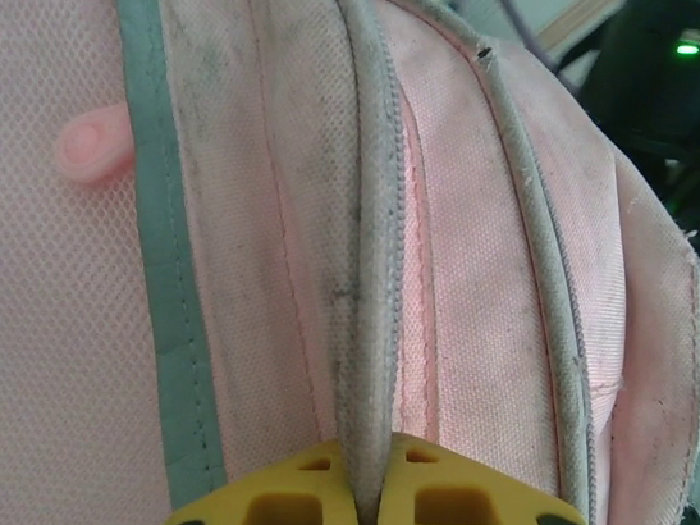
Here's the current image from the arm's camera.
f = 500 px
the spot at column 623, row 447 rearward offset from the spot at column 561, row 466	2.5cm
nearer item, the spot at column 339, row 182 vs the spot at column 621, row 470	The spot at column 339, row 182
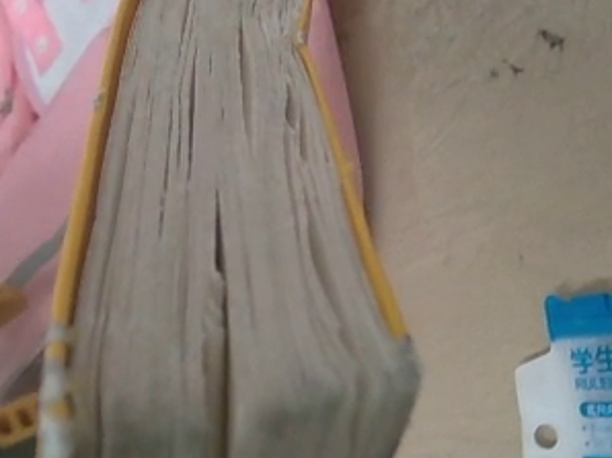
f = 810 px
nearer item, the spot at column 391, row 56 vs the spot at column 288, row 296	The spot at column 288, row 296
